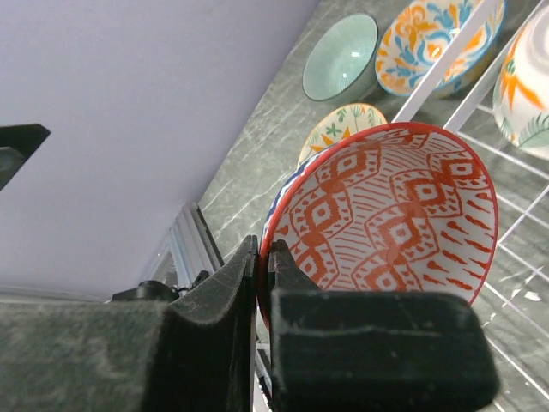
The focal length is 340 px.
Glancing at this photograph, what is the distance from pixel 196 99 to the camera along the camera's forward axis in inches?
23.80

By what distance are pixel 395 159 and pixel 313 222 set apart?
51 mm

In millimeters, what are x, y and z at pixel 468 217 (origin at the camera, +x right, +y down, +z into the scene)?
(97, 7, 173)

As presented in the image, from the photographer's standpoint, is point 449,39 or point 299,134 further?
point 299,134

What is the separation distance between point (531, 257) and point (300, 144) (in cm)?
31.9

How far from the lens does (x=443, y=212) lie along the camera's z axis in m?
0.18

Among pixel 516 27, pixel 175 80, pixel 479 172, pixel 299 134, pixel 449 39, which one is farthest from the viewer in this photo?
pixel 175 80

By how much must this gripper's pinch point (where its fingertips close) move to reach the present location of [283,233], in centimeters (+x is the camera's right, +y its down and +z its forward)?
(0.4, -0.2, 1.1)

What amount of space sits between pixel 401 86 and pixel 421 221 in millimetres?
214

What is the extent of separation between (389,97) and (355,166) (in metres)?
0.27

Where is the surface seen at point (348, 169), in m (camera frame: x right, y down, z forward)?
(0.033, -0.017, 0.166)

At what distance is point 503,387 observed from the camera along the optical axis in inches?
9.41

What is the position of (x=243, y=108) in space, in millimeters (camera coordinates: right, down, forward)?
(-73, -183, 650)

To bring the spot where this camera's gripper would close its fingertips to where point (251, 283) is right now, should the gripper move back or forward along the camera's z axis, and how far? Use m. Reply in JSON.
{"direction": "back", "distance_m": 0.057}

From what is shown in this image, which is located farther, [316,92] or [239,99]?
[239,99]

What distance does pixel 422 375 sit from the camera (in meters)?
0.03

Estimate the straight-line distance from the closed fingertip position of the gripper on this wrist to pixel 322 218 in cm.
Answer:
3.4

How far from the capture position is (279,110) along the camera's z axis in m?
0.57

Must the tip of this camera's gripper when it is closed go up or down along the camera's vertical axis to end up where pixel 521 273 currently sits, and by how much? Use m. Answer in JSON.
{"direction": "down", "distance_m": 0.036}

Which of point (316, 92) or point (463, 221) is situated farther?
point (316, 92)

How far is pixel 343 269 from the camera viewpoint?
180 mm

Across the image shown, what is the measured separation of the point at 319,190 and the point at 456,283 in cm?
9.0

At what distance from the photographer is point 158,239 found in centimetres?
73.3

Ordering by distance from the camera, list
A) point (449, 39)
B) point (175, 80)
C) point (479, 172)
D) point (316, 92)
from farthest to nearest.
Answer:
1. point (175, 80)
2. point (316, 92)
3. point (449, 39)
4. point (479, 172)

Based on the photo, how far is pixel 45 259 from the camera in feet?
2.12

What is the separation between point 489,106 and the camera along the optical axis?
309 millimetres

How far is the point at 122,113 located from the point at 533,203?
57.8 cm
